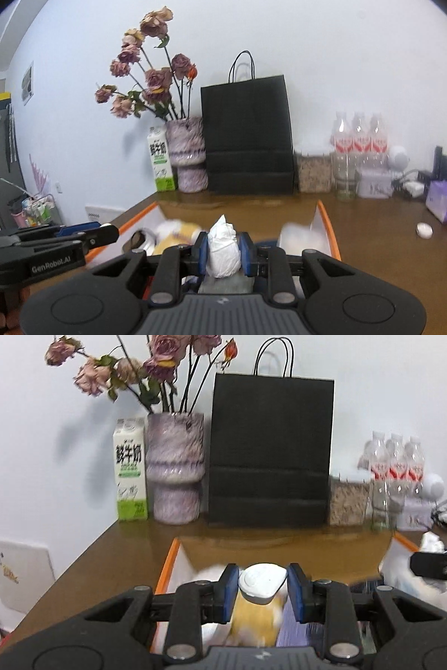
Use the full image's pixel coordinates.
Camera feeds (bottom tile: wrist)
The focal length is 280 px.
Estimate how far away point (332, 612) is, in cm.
8.1
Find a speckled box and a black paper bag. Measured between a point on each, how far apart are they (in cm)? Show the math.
Speckled box: pixel (350, 500), depth ≈ 60.9 cm
Black paper bag: pixel (272, 450), depth ≈ 56.4 cm
Difference in the image plane ≈ 20.6 cm
Depth difference = 60.9 − 56.4 = 4.5 cm
Total distance = √(difference in the image plane² + depth difference²) = √(20.6² + 4.5²) = 21.1 cm
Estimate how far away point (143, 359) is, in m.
0.581
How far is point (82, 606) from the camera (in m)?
0.289
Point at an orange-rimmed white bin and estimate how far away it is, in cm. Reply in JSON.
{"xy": [167, 565], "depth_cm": 28.2}
